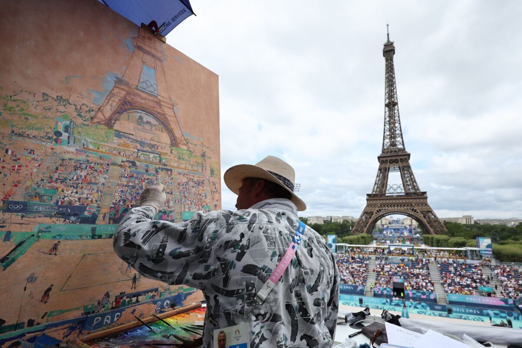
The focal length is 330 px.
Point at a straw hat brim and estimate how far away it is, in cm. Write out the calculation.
Position in the image: (258, 172)
Endpoints: (227, 170), (305, 204)
Apparent span = √((305 − 227)² + (204 − 170)²) = 85 px
True span ≈ 36.2 cm
Depth = focal length × true span / apparent span = 330 × 36.2 / 85 = 140.5 cm
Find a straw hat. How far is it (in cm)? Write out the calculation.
Position in the image: (265, 172)
Endpoints: (227, 169), (294, 182)
Apparent span = √((294 − 227)² + (182 − 169)²) = 68 px
True span ≈ 27.8 cm
Depth = focal length × true span / apparent span = 330 × 27.8 / 68 = 134.9 cm
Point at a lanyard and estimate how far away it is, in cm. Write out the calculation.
Position in the image: (281, 265)
Endpoints: (249, 311), (305, 225)
Apparent span = √((305 − 249)² + (311 − 225)²) = 103 px
True span ≈ 31.8 cm
Depth = focal length × true span / apparent span = 330 × 31.8 / 103 = 101.9 cm
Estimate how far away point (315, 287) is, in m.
1.123
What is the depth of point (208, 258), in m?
1.020
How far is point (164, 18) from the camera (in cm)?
178.2
